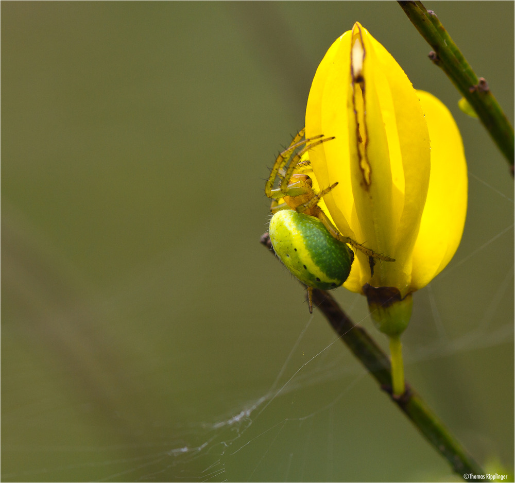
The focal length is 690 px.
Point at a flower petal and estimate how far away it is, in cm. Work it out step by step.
Location: (441, 195)
Edges: (427, 283), (445, 107)
Apparent size = sqrt((445 - 427)**2 + (283 - 107)**2) = 177 px
Real size ~ 1.1 cm
Depth = focal length * real size / apparent size = 690 * 1.1 / 177 = 4.3 cm
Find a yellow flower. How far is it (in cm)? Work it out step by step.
Location: (385, 164)
Edges: (347, 33), (422, 285)
Apparent size = sqrt((422 - 347)**2 + (285 - 33)**2) = 263 px
Real size ~ 1.5 cm
Depth = focal length * real size / apparent size = 690 * 1.5 / 263 = 3.9 cm
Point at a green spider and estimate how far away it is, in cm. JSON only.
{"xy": [308, 222], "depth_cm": 4.7}
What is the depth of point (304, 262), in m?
0.04
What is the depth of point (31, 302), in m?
0.06
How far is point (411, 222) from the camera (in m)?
0.04
